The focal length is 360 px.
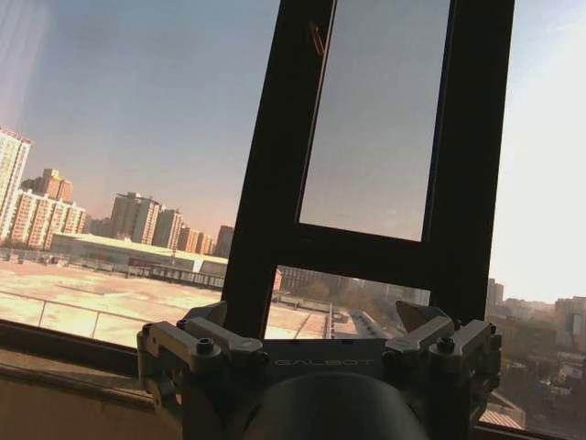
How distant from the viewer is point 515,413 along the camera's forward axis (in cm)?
94.6

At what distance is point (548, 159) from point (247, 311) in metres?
0.93

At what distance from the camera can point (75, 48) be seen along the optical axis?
1215 mm

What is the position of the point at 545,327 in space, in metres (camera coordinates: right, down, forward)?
(0.671, 0.276, 0.962)

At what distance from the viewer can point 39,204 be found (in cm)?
117.5

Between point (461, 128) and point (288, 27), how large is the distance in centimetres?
58.8

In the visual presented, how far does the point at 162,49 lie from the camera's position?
1.20 meters

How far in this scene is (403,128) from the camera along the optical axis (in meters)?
1.03

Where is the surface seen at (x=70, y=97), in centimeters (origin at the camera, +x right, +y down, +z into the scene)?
(-75.1, -42.6, 120.1)

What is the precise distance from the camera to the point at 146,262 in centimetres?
113.9

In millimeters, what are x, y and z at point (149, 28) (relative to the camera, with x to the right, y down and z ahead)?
(-488, -658, 1204)

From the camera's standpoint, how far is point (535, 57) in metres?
1.03

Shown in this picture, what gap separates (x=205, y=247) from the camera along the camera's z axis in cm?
113.0

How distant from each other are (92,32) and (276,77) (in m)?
0.68

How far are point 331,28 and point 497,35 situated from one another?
472mm

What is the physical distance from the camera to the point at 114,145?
117.9 cm

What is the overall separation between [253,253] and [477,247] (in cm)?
59.6

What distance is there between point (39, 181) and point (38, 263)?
26.8cm
